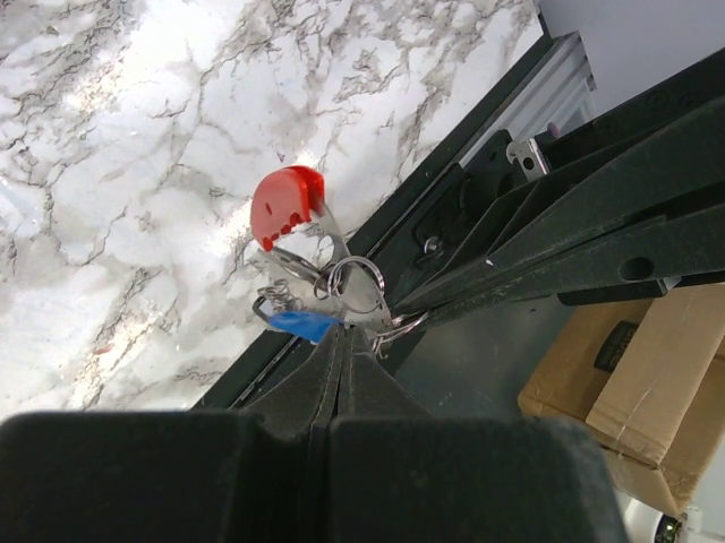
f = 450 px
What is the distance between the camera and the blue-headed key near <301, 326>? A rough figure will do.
Roughly 7 inches from the viewpoint.

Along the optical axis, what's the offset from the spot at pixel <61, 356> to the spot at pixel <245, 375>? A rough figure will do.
The gap is 4 inches.

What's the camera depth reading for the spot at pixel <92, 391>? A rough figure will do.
It's roughly 14 inches from the lens.

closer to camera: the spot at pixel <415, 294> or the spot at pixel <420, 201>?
Should be the spot at pixel <415, 294>.

